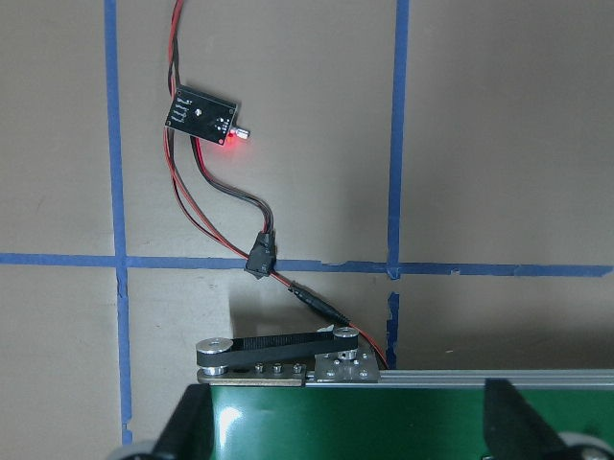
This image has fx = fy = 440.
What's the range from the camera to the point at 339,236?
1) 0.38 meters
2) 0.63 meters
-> 1)
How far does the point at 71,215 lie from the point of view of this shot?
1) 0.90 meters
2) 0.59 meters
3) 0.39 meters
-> 3)
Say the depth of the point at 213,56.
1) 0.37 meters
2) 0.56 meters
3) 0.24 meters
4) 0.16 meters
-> 1)
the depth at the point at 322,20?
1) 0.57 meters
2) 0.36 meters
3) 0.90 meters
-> 2)
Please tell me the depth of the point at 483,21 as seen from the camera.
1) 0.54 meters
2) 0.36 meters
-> 2)
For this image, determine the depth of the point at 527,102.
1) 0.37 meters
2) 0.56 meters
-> 1)
